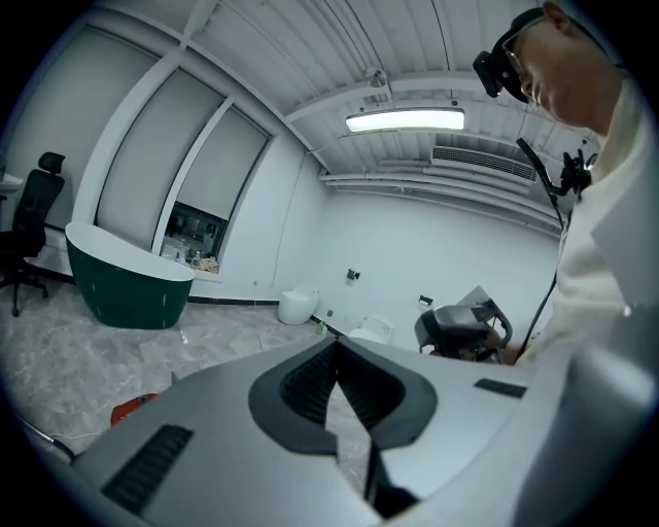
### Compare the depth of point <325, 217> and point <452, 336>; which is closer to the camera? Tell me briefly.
Should be point <452, 336>.

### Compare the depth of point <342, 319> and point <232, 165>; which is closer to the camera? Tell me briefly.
Should be point <232, 165>.

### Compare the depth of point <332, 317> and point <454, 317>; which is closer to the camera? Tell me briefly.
Should be point <454, 317>.

